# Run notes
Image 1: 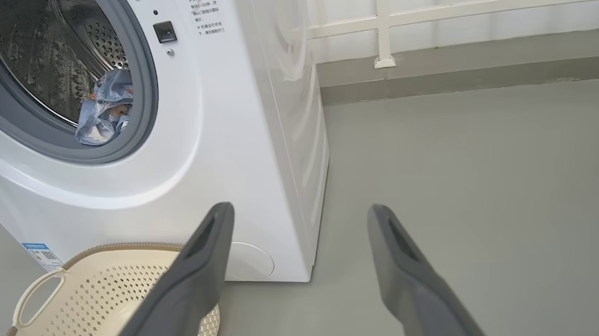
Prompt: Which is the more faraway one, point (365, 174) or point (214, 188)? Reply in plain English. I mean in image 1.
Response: point (365, 174)

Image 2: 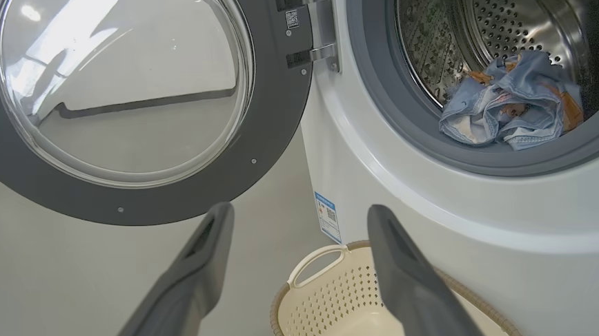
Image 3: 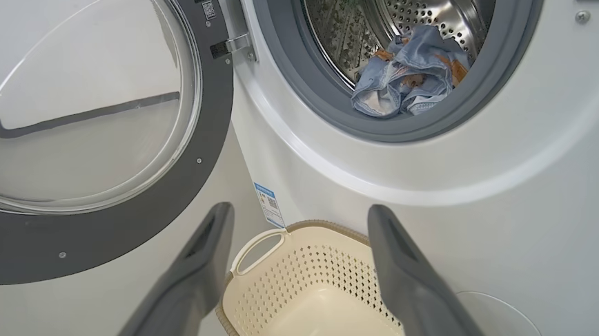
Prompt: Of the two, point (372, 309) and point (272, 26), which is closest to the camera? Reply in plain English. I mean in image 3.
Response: Going with point (272, 26).

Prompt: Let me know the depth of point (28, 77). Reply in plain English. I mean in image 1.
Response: 53.2 cm, roughly.

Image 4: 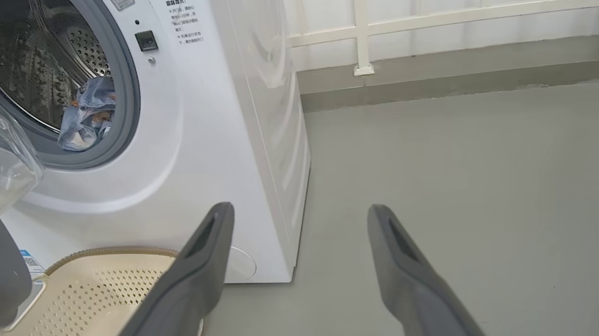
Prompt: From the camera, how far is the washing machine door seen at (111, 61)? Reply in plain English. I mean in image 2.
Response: 36.4 cm, roughly.

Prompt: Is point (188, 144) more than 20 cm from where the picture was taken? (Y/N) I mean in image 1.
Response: Y.

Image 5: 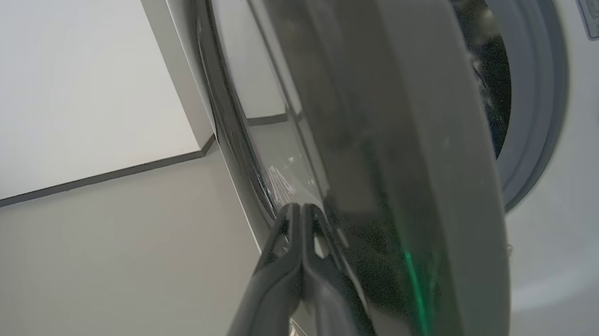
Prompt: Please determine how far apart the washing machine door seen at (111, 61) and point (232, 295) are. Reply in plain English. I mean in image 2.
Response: Estimated: 45.8 cm.

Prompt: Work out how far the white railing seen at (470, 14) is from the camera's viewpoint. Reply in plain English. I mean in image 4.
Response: Close to 103.7 cm.

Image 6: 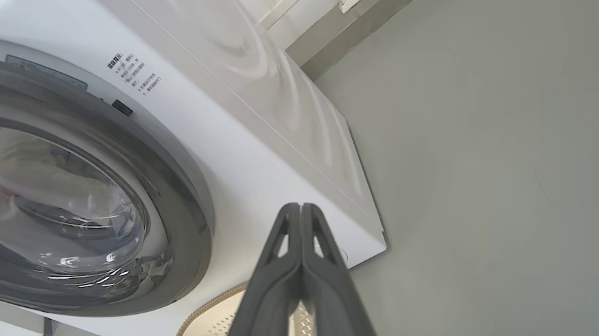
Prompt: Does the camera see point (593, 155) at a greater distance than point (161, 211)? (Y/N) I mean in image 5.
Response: N.

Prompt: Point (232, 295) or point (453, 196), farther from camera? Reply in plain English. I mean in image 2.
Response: That's point (232, 295).

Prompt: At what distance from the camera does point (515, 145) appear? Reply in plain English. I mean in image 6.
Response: 51.2 cm.

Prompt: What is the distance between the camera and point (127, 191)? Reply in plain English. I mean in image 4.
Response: The depth is 51.3 cm.

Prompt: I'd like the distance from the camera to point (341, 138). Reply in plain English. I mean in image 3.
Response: Roughly 45.2 cm from the viewpoint.

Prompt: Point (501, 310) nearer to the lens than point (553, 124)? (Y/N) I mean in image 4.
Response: Y.

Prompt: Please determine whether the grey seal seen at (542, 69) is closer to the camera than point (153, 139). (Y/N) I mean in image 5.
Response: Y.

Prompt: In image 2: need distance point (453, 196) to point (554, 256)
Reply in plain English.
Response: I'd say 11.6 cm.

